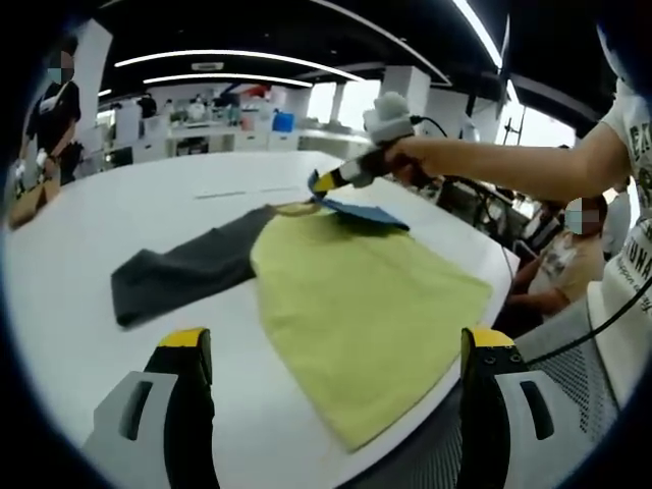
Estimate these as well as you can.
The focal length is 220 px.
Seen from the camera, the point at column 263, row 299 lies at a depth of 24.0 cm.
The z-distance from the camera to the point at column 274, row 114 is 230.3 cm.
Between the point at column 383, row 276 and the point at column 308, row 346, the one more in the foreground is the point at column 308, row 346.
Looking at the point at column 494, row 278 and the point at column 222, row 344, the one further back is the point at column 494, row 278.
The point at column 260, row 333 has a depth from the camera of 20.0 cm.
